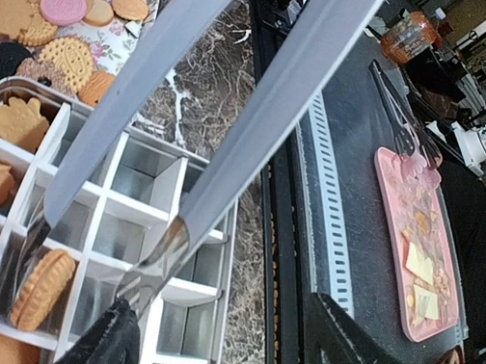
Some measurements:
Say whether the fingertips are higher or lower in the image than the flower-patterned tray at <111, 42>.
lower

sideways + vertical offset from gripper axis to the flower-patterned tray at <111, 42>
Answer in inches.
left 4.2, up 1.9

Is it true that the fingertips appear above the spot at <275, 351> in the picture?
yes

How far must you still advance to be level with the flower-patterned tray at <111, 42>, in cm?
25.4

